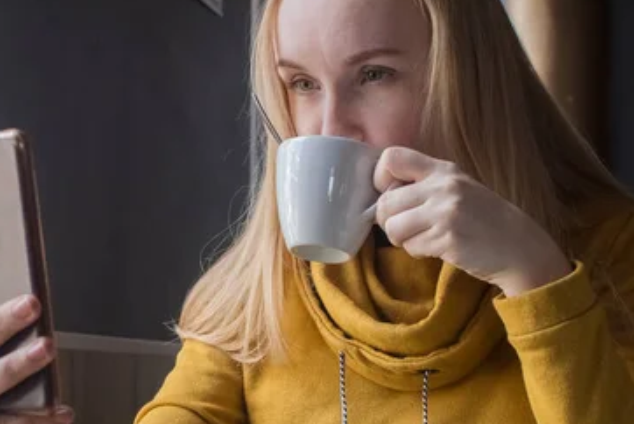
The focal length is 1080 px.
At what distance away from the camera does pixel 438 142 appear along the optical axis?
1.02 m

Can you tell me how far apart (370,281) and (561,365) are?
11.5 inches

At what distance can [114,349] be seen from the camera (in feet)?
4.97

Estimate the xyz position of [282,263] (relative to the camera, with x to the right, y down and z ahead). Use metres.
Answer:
(-0.04, 0.05, 1.14)

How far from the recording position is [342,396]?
1032 mm

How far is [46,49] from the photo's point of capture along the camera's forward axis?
1.44 m

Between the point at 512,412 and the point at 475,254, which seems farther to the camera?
the point at 512,412

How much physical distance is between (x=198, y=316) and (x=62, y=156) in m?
0.40

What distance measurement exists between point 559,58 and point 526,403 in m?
1.54

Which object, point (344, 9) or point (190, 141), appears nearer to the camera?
point (344, 9)

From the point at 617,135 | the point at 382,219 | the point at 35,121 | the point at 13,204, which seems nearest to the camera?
the point at 13,204

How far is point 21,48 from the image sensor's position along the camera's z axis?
4.53ft

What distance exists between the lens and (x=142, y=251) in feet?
5.58

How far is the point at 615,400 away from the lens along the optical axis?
33.0 inches

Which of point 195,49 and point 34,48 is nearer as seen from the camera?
point 34,48

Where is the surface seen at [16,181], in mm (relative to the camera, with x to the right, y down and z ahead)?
(-191, -20, 682)

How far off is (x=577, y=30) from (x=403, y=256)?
1.50 metres

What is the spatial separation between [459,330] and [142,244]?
0.81 metres

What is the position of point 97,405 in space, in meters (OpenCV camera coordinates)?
(-0.30, 0.26, 1.45)

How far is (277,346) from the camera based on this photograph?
43.0 inches

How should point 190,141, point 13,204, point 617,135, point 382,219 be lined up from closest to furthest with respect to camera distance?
point 13,204, point 382,219, point 190,141, point 617,135

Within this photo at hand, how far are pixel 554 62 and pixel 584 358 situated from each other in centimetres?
168

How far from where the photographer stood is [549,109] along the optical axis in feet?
3.80
